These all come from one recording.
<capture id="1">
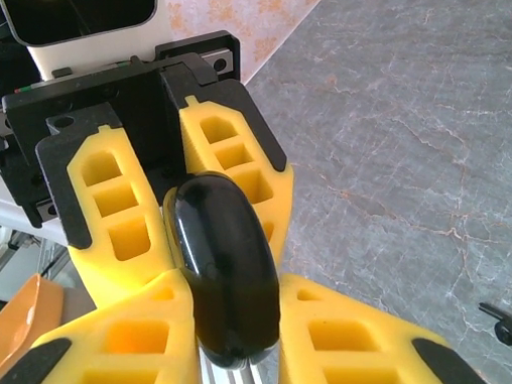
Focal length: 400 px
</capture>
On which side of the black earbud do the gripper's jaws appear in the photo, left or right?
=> Left.
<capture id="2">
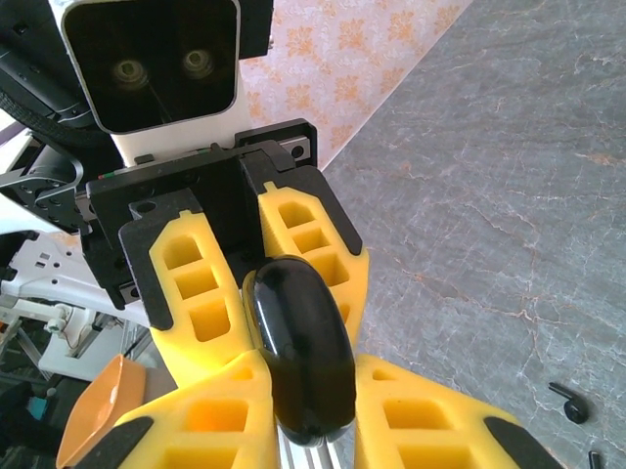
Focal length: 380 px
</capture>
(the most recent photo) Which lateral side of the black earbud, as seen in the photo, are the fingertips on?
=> Left.
